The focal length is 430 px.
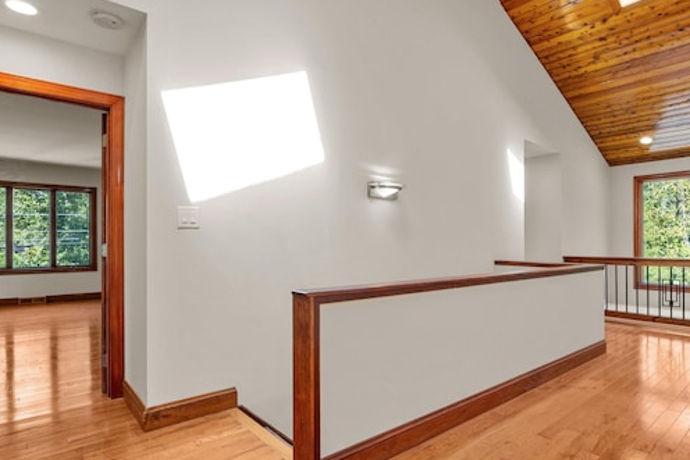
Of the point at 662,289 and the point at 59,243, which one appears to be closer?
the point at 662,289

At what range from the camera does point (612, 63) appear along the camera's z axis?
5054 millimetres

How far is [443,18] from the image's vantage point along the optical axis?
4407mm

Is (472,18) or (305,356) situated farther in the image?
(472,18)

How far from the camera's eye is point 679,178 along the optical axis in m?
6.42

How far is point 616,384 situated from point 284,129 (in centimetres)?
307

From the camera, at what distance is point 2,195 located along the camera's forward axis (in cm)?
785

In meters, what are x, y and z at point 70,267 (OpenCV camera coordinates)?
(-5.08, 0.73, 8.37)

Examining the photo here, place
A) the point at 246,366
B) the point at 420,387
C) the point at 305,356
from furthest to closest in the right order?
the point at 246,366 → the point at 420,387 → the point at 305,356

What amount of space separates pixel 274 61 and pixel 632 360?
385 cm

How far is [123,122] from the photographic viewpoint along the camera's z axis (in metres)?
3.07

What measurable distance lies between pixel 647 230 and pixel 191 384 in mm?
7272

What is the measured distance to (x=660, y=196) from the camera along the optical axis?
21.6ft

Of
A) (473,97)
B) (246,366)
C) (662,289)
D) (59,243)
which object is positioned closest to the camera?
(246,366)

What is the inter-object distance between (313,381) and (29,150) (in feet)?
23.9

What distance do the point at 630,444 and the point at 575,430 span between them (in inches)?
10.8

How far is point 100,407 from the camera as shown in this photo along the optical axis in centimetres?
280

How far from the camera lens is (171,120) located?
266cm

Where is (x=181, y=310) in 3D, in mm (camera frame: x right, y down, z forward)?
(-972, 491, 2626)

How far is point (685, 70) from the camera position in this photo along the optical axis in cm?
478

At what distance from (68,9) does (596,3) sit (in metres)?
4.77

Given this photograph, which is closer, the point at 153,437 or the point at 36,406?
the point at 153,437

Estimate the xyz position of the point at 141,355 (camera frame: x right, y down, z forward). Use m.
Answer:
(-1.20, 0.75, 2.61)
